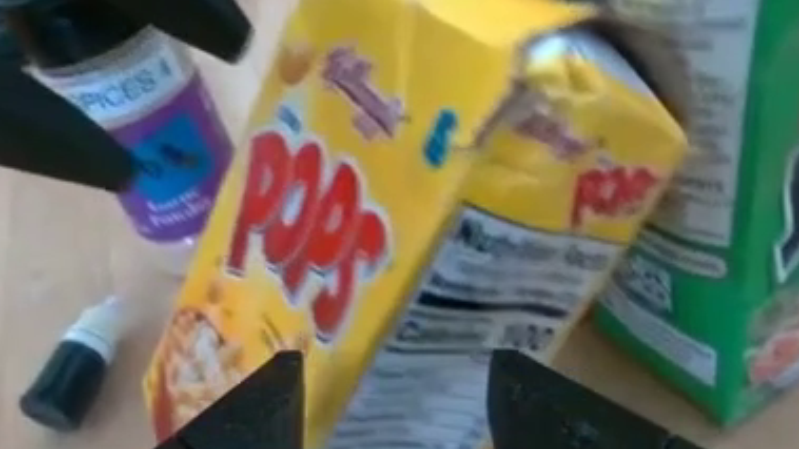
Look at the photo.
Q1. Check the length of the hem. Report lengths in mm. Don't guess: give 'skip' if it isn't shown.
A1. skip

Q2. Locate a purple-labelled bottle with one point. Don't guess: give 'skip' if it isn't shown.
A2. x=150, y=138

